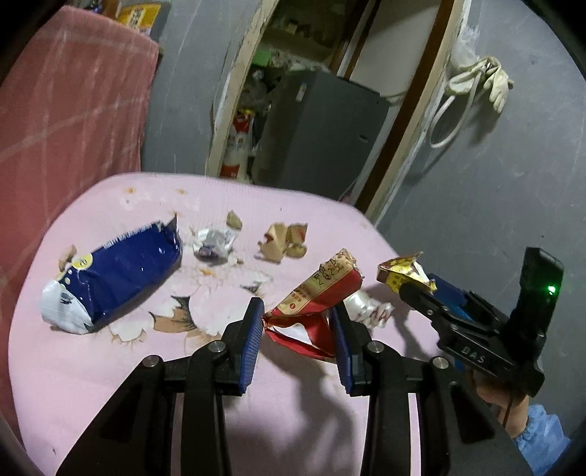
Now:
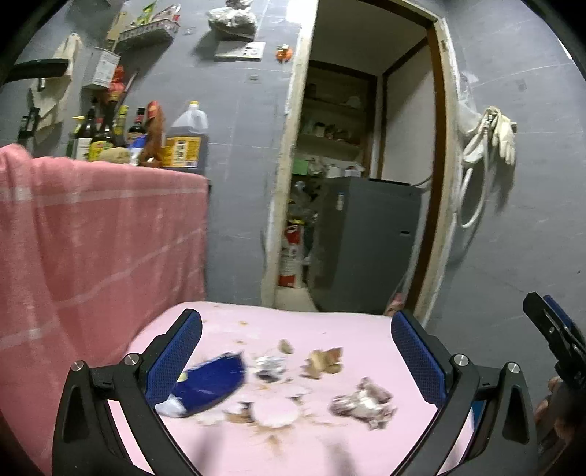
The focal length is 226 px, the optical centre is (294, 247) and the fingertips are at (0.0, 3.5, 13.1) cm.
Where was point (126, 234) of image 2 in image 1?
[49, 84]
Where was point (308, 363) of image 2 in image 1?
[267, 240]
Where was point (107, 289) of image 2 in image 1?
[16, 157]
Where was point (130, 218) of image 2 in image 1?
[59, 64]
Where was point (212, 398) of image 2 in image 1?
[132, 294]
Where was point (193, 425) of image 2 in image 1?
[107, 344]
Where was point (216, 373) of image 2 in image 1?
[138, 253]
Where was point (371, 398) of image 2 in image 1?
[358, 291]
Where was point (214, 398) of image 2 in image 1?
[136, 293]
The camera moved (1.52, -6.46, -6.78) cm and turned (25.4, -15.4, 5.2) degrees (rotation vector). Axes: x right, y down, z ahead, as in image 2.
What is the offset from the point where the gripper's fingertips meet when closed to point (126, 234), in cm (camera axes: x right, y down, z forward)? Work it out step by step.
Same point in image 1: (49, 84)
Lens distortion: too large to triangulate
Estimated depth ≈ 24.5 cm
Right of the camera ≈ -23.0 cm
Down from the camera ≈ -1.7 cm
Offset = (right, down, depth) - fingertips = (-23.0, -1.7, 24.5) - (0.0, 3.5, 13.1) = (-23.0, -5.2, 11.4) cm
Would the fingertips close on that exact spot? no
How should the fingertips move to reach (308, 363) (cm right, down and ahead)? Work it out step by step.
Same point in image 1: (267, 240)
Lens distortion: too large to triangulate
Estimated depth ≈ 26.1 cm
Right of the camera ≈ 1.8 cm
Down from the camera ≈ 14.9 cm
Offset = (right, down, depth) - fingertips = (1.8, 14.9, 26.1) - (0.0, 3.5, 13.1) = (1.8, 11.4, 13.0) cm
Would the fingertips close on that exact spot? no
